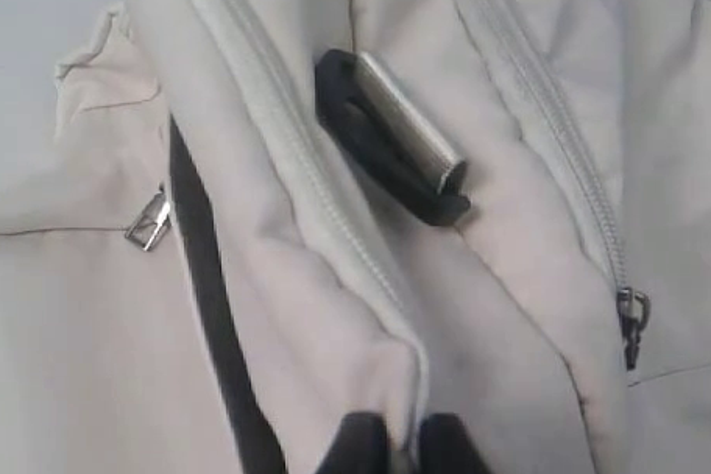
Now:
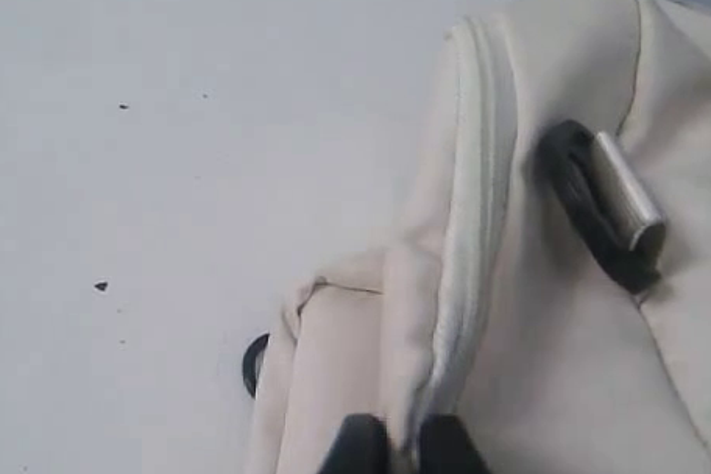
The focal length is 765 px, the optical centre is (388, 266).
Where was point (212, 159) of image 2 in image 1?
out of view
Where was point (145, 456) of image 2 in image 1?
out of view
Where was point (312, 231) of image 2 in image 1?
out of view
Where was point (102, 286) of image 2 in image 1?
out of view
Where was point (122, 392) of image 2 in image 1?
out of view
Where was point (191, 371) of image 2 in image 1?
out of view
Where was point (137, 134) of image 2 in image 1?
out of view
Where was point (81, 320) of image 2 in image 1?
out of view
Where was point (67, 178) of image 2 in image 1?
out of view
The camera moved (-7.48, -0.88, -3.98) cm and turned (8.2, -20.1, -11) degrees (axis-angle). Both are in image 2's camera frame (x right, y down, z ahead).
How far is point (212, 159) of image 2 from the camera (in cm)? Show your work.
Same point in image 1: out of view, so can't triangulate
Depth ≈ 36.1 cm
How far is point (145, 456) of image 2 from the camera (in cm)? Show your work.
Same point in image 1: out of view, so can't triangulate
Depth ≈ 27.4 cm
